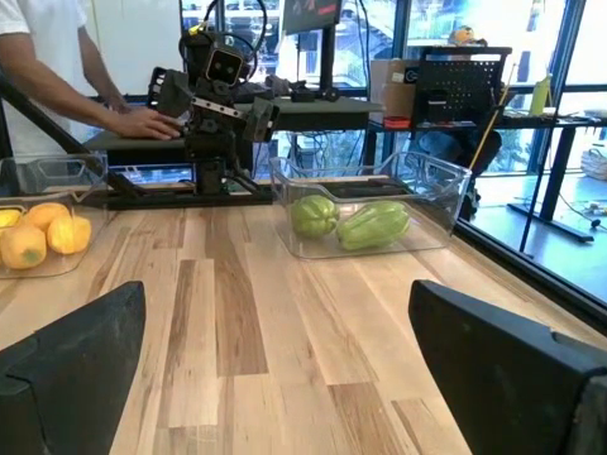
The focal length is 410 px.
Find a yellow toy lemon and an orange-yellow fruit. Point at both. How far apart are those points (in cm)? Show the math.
Yellow toy lemon: pixel (71, 228), depth ≈ 54.7 cm
Orange-yellow fruit: pixel (24, 248), depth ≈ 50.4 cm
Gap across the image ≈ 4.7 cm
Depth gap = 54.7 − 50.4 = 4.3 cm
Distance = √(gap across the image² + depth gap²) = √(4.7² + 4.3²) = 6.4 cm
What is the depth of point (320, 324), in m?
0.411
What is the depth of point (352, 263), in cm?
53.5
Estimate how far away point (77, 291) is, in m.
0.475
